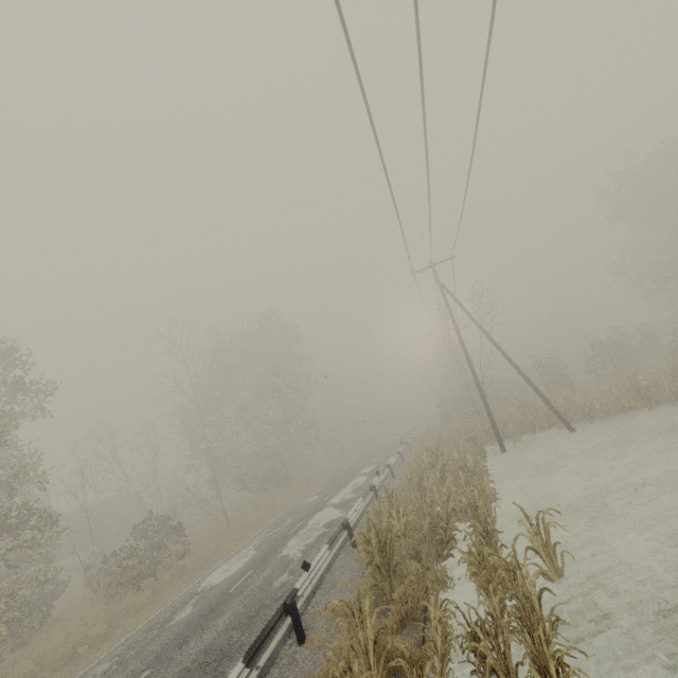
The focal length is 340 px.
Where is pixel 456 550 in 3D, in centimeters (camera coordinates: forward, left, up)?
(1099, -380, -685)

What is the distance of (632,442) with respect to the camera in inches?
567

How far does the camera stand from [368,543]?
8.66 metres

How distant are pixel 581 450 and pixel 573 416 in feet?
17.5

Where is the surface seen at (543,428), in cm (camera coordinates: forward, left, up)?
(2181, -1319, -576)

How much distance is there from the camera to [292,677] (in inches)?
278

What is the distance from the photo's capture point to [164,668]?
8.65 meters

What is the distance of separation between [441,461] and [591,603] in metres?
10.9

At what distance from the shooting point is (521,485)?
14.4 m

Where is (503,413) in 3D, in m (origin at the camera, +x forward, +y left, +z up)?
(30.52, -14.83, -6.72)

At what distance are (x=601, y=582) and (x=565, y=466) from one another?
8.20 m

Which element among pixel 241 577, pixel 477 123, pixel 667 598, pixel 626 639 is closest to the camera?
pixel 626 639

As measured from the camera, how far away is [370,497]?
62.1ft

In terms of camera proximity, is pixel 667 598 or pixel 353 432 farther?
pixel 353 432

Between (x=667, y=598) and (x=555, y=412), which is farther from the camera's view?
(x=555, y=412)

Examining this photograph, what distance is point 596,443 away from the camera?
52.0 ft

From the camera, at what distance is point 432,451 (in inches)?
713

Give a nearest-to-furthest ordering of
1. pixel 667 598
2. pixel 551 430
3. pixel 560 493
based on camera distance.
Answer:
1. pixel 667 598
2. pixel 560 493
3. pixel 551 430

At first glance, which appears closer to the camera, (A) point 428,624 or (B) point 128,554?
(A) point 428,624

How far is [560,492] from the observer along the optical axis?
1243 centimetres

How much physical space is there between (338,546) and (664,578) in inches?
382

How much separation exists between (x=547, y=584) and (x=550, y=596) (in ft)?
1.58
